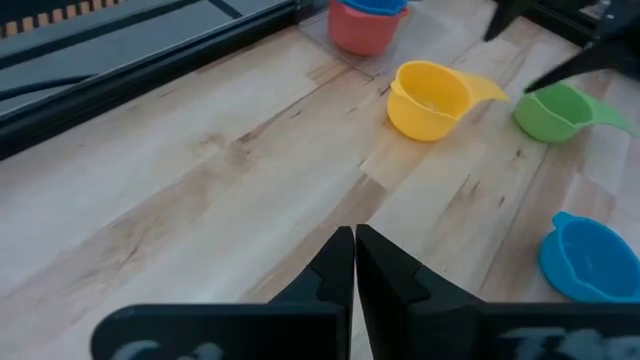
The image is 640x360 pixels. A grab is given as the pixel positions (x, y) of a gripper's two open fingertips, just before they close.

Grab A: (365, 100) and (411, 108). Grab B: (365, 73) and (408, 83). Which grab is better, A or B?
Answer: A

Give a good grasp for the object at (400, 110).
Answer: [[389, 83], [461, 134]]

